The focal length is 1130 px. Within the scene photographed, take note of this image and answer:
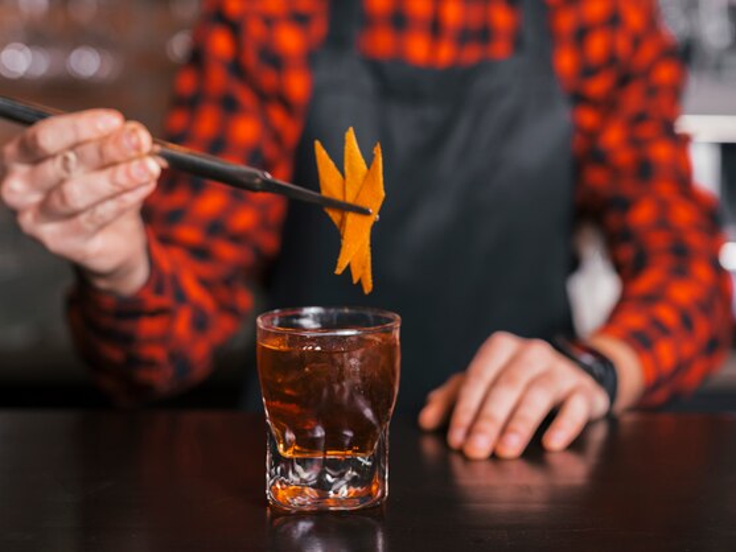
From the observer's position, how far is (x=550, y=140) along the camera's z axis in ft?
5.32

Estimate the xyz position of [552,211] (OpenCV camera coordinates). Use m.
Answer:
(0.27, -0.09, 1.63)

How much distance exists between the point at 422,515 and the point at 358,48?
37.5 inches

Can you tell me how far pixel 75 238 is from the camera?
1.08 meters

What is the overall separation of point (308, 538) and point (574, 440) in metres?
0.35

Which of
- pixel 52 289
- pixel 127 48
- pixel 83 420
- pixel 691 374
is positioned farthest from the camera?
pixel 127 48

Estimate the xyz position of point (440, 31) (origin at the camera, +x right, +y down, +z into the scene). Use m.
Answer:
(0.10, -0.35, 1.62)

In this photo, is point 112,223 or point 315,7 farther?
point 315,7

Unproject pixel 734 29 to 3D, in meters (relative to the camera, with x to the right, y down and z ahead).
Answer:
(0.89, -0.60, 2.74)

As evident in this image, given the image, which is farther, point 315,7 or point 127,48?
point 127,48

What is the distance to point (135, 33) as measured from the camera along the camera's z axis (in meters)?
3.10

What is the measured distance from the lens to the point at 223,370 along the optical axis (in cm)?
233

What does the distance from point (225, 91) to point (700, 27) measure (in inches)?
61.7

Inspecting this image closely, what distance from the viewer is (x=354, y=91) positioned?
1.58 m

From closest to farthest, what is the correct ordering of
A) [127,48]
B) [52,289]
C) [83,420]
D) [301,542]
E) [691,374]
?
[301,542], [83,420], [691,374], [52,289], [127,48]

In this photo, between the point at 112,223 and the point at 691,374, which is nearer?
the point at 112,223

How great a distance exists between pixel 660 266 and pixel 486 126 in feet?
1.04

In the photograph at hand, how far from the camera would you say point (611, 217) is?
5.28 feet

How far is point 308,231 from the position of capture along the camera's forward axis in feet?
5.05

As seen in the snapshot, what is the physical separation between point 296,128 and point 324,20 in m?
0.16

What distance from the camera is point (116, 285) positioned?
1272 millimetres

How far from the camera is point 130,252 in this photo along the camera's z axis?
1192 millimetres

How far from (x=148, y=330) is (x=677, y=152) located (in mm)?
792
